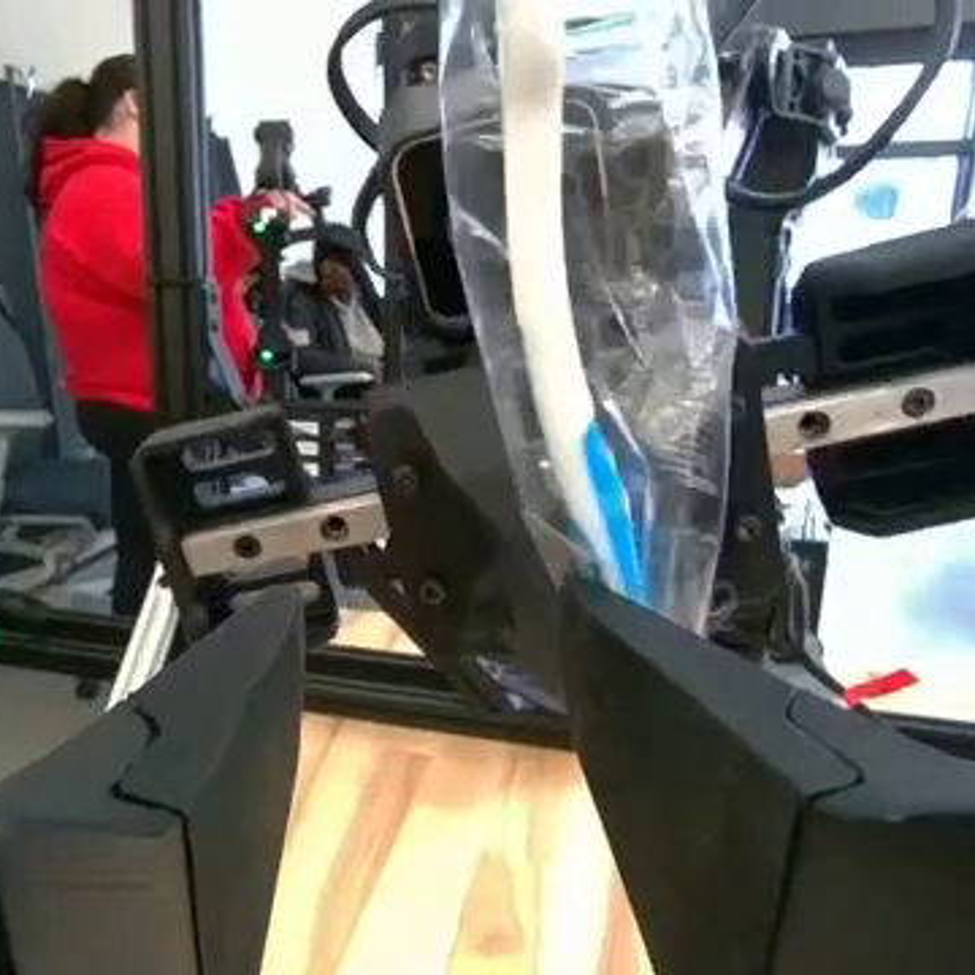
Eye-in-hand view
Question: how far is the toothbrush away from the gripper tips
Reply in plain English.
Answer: Measured at the fingertips, my distance to the toothbrush is 1.0 inches.

